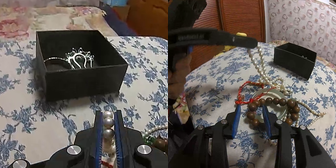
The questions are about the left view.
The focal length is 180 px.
how much further is the spot at 152,15 than the silver tiara at 78,59 from the cam
Round it.
=> Relative to the silver tiara at 78,59, the spot at 152,15 is further back by 50 inches.
how much further is the spot at 91,10 than the spot at 28,62 from the cam
Round it.
=> Relative to the spot at 28,62, the spot at 91,10 is further back by 43 inches.
how much further is the spot at 64,0 than the spot at 49,60 from the cam
Round it.
=> Relative to the spot at 49,60, the spot at 64,0 is further back by 67 inches.
how much further is the spot at 69,62 than the spot at 34,123 from the cam
Round it.
=> Relative to the spot at 34,123, the spot at 69,62 is further back by 4 inches.
I'm wondering how far the silver tiara at 78,59 is from the spot at 69,62. Round it.
=> From the spot at 69,62 to the silver tiara at 78,59 it is 1 inch.
